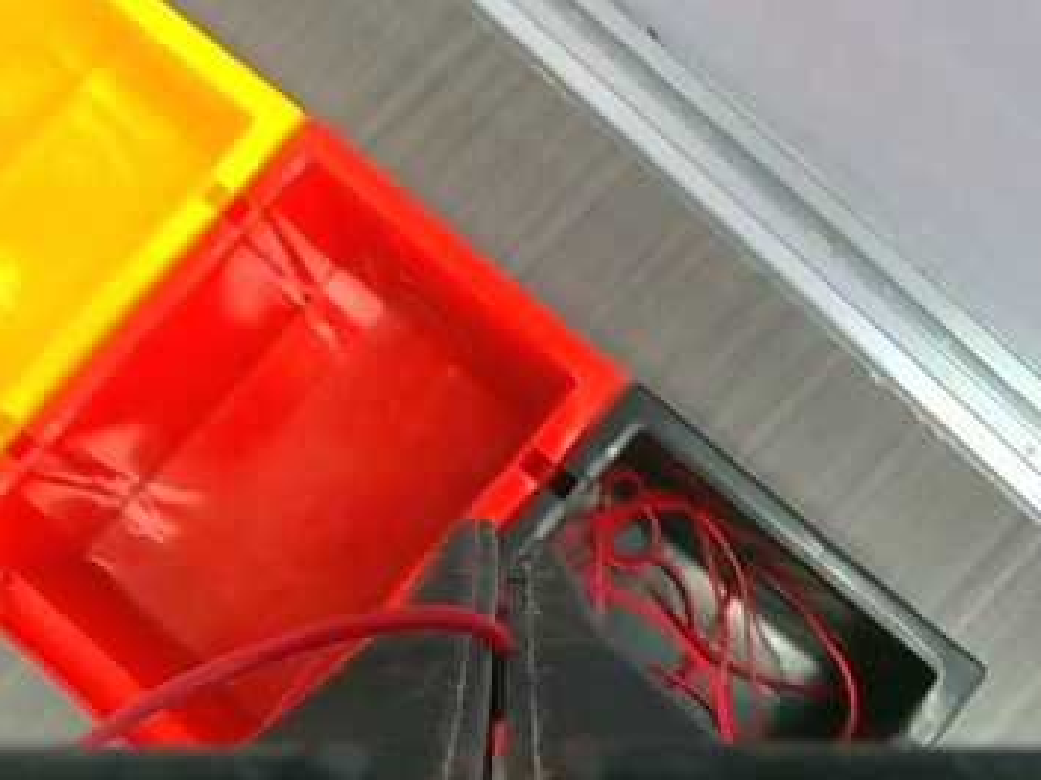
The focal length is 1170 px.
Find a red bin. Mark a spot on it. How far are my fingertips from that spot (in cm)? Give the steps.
Where the fingertips would meet: at (501, 563), depth ≈ 14.9 cm
Red bin: at (330, 387), depth ≈ 39.8 cm
Ahead = object depth - fingertip depth = 39.8 - 14.9 = 24.9 cm
Right of the fingertips ≈ -6.3 cm
Down from the fingertips ≈ -3.0 cm
Straight-line distance = √(ahead² + right² + down²) = √(24.9² + (-6.3)² + (-3.0)²) = 25.9 cm
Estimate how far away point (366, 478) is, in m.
0.391
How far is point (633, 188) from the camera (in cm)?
41.0
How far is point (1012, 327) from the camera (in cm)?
41.2
